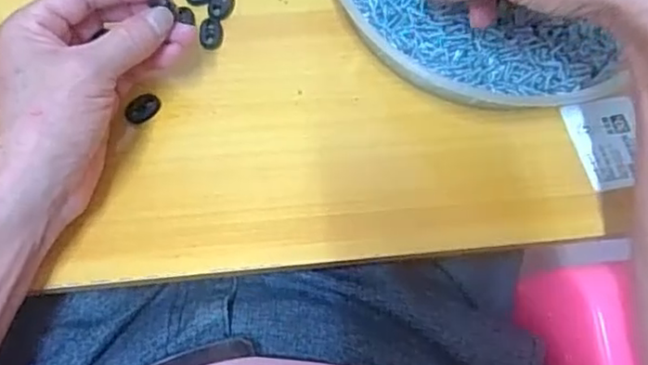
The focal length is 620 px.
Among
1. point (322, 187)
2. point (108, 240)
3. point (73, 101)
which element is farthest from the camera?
point (322, 187)

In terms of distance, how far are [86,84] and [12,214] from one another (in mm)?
70

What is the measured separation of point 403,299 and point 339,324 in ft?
0.138

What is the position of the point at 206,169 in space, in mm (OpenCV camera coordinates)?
(-71, -8, 365)

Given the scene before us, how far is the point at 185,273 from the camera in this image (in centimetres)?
34.1

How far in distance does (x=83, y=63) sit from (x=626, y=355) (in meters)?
0.325

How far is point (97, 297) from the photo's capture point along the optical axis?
0.361 metres

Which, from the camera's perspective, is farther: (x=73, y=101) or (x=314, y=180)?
(x=314, y=180)

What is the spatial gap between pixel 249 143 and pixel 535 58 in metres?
0.186

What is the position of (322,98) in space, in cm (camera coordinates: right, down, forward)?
(-0.2, -5.4, 39.8)

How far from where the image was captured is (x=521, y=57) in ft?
1.317

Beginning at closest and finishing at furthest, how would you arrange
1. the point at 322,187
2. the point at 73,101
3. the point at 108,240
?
the point at 73,101
the point at 108,240
the point at 322,187

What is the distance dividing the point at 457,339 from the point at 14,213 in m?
0.252

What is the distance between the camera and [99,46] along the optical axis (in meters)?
0.297

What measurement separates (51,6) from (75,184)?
0.094 m

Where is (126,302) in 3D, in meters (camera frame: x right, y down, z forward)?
(-0.119, 0.072, 0.364)

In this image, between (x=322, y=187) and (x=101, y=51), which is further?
(x=322, y=187)

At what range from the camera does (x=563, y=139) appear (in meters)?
0.414

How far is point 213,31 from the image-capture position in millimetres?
396

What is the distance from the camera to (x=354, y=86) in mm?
405

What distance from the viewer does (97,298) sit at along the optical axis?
0.360m

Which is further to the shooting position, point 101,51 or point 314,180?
point 314,180

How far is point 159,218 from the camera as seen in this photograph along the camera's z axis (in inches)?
13.77
